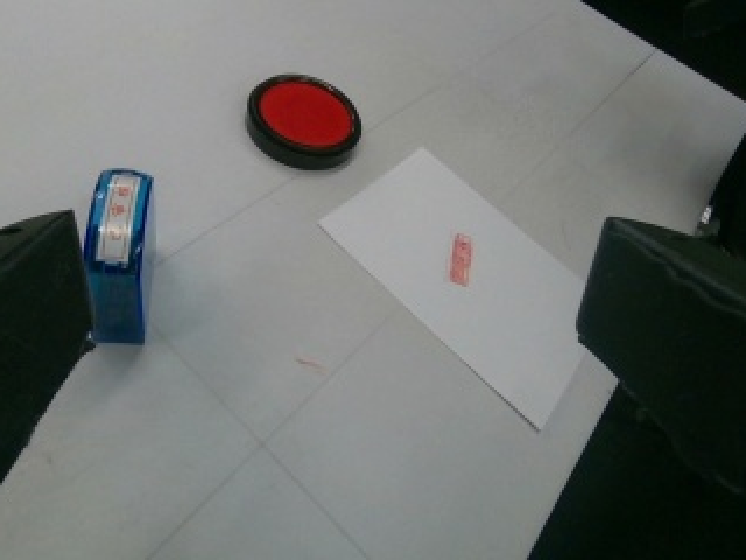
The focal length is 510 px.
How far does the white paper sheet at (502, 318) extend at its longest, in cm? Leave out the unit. 14.8
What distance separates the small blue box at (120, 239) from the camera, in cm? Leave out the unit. 17.3
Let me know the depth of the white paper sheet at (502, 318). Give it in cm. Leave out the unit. 26.7
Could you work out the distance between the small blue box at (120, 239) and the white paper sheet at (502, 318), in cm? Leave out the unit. 19.6
